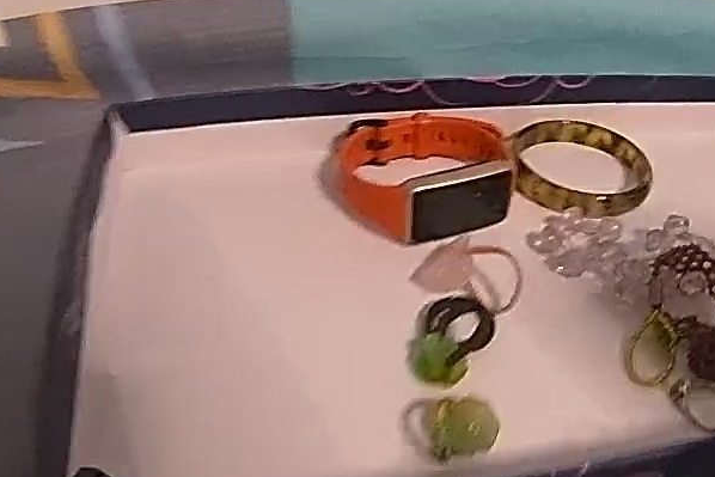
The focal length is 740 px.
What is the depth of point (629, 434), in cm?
20.6
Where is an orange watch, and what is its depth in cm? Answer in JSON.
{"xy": [464, 199], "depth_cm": 25.8}
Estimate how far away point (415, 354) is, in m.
0.22
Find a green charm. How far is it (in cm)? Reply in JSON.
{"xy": [438, 360], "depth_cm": 21.4}
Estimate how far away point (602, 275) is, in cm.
25.7
